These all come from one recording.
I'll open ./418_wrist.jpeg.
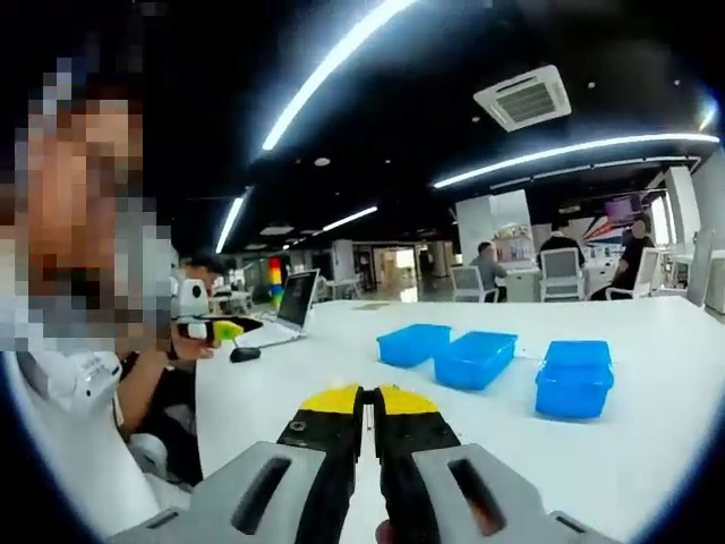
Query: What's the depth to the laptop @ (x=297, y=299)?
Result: around 96.1 cm
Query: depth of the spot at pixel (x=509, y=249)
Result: around 343.9 cm
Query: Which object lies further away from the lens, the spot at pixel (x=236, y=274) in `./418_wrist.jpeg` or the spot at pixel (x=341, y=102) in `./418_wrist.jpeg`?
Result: the spot at pixel (x=236, y=274) in `./418_wrist.jpeg`
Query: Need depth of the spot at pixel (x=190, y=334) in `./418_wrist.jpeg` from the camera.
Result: around 30.2 cm
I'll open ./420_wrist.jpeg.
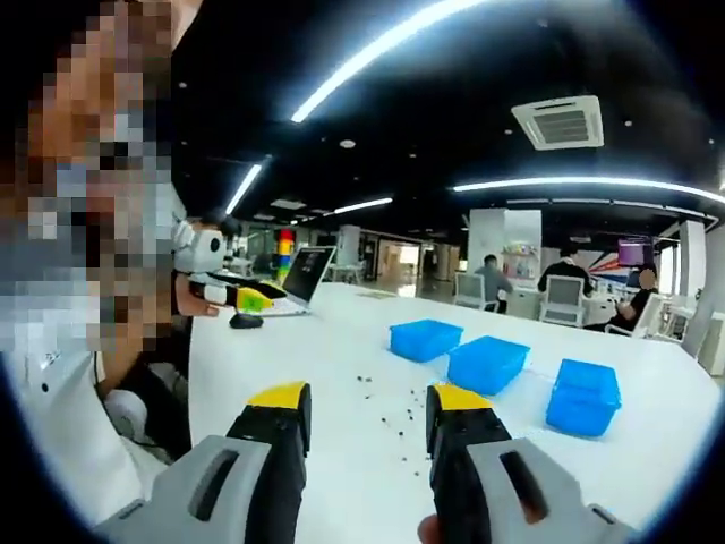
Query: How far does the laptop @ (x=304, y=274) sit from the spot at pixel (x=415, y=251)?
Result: around 392.7 cm
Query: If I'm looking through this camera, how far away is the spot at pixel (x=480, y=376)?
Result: around 34.7 cm
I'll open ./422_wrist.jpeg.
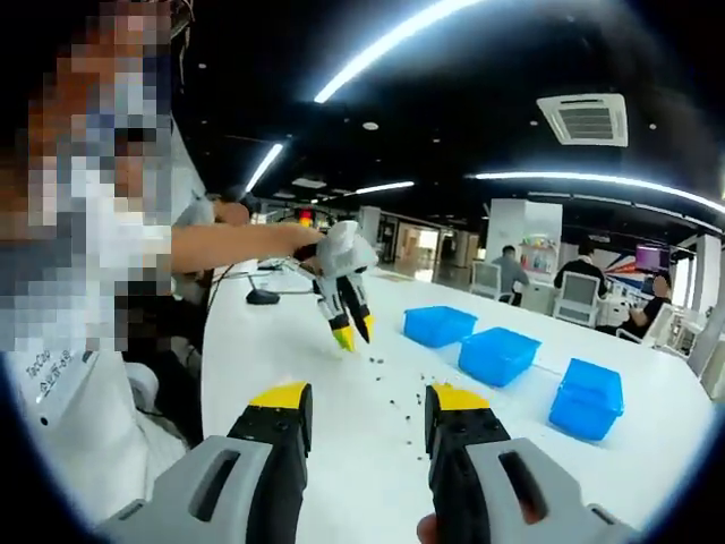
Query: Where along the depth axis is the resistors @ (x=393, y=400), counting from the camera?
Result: around 29.8 cm
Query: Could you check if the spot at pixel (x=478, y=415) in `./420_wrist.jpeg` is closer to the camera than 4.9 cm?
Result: no
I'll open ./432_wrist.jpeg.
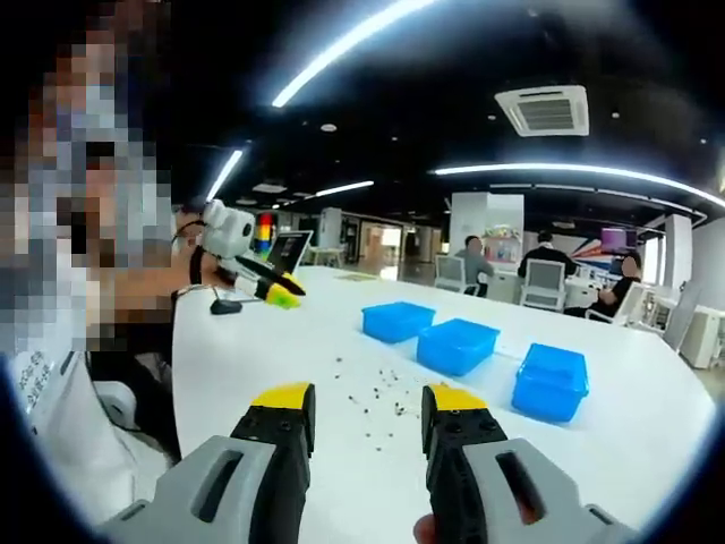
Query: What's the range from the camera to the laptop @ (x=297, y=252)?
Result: around 87.4 cm
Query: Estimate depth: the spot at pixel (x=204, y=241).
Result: around 28.5 cm
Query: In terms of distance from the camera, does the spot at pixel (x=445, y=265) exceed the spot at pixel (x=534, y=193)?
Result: no
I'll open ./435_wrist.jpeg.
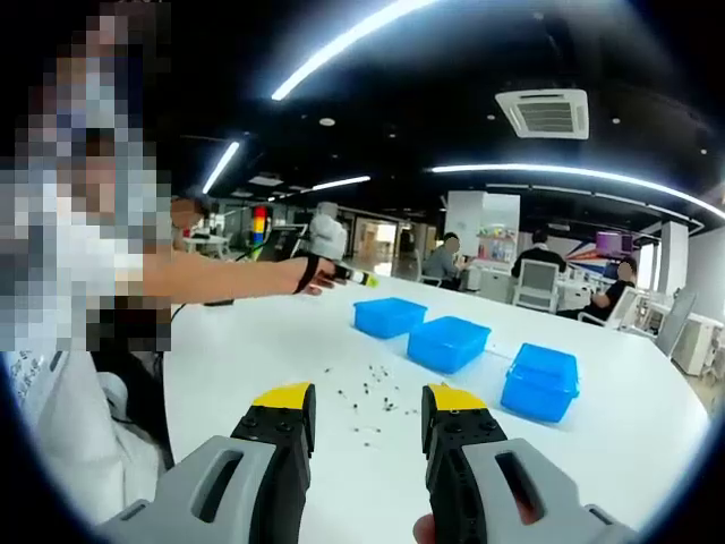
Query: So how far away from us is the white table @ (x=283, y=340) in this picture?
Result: around 45.4 cm
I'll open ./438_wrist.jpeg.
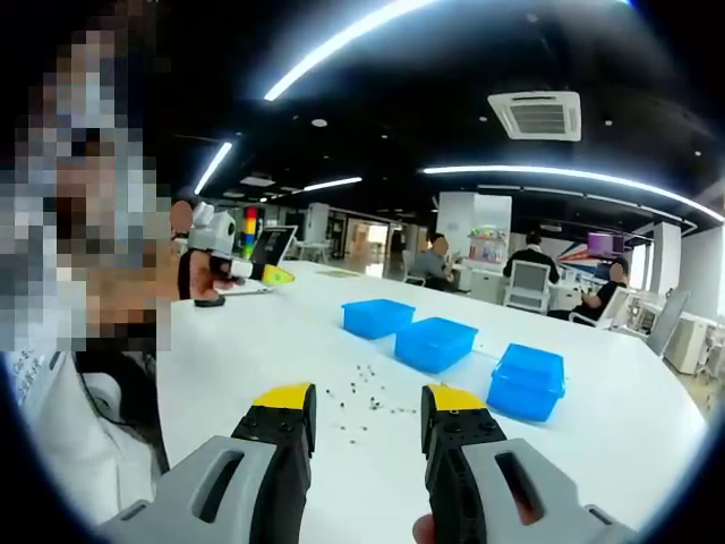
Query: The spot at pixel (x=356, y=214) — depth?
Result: around 472.1 cm
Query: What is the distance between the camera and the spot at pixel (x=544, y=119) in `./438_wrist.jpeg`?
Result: around 148.3 cm
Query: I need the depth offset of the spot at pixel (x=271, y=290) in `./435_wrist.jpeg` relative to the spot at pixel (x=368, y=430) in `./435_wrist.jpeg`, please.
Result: around 16.1 cm
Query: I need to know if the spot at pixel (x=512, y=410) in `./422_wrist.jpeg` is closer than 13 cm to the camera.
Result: no
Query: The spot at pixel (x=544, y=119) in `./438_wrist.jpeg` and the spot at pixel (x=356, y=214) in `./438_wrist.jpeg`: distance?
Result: around 379.2 cm
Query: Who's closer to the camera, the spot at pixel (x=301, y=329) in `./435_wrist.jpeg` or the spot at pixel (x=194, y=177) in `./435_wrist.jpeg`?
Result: the spot at pixel (x=301, y=329) in `./435_wrist.jpeg`
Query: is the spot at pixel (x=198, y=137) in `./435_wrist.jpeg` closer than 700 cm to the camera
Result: yes
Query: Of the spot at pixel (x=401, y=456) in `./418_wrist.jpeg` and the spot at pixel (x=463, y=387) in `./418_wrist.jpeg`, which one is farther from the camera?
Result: the spot at pixel (x=463, y=387) in `./418_wrist.jpeg`
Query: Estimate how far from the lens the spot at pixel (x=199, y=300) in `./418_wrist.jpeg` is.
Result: around 34.8 cm
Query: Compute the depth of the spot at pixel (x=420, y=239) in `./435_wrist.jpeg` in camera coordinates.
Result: around 458.7 cm
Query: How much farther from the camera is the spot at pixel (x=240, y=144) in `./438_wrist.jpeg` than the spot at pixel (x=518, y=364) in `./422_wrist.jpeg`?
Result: 301.2 cm
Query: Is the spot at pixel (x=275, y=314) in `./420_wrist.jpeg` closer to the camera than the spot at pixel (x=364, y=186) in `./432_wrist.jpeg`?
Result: yes
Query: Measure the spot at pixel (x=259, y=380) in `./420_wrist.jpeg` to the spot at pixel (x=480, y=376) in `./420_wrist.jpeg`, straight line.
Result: around 36.3 cm
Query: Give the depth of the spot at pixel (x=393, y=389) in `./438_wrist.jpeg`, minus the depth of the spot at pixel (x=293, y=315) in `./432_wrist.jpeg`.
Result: -31.7 cm
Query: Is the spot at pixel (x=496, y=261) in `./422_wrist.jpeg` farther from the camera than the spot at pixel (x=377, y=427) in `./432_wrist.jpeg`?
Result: yes
